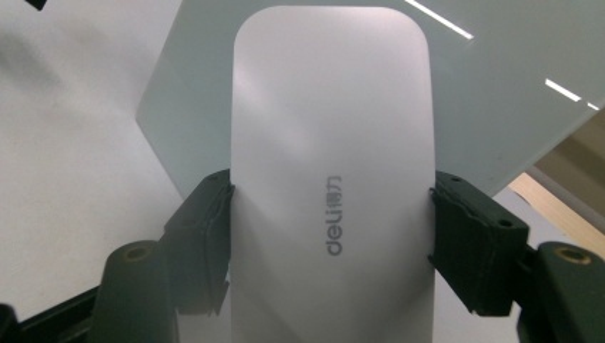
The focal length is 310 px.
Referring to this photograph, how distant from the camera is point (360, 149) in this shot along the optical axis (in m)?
0.09

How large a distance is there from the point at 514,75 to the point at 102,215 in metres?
0.23

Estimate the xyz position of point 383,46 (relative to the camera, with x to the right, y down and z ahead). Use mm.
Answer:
(24, -37, 93)

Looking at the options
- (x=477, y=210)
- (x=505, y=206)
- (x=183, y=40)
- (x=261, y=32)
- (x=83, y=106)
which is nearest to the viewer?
(x=477, y=210)

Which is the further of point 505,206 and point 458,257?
point 505,206

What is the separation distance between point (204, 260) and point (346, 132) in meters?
0.05

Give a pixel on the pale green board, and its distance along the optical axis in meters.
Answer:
(500, 107), 0.117 meters

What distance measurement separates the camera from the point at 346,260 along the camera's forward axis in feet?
0.28

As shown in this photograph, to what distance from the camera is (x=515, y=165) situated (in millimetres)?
115

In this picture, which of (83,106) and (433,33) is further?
(83,106)

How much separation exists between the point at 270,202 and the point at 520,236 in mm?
60

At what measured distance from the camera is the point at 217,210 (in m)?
0.08

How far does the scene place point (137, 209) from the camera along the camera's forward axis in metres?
0.20

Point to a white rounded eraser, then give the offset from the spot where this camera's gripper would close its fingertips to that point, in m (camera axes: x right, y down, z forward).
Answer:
(333, 193), offset (0.000, 0.000, -0.026)

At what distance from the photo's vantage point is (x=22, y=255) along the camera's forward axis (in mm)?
167

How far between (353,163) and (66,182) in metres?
0.20

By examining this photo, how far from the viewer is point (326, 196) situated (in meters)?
0.09

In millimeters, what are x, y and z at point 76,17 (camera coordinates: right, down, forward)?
(-233, -158, 318)

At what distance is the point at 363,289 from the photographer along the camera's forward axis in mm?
85
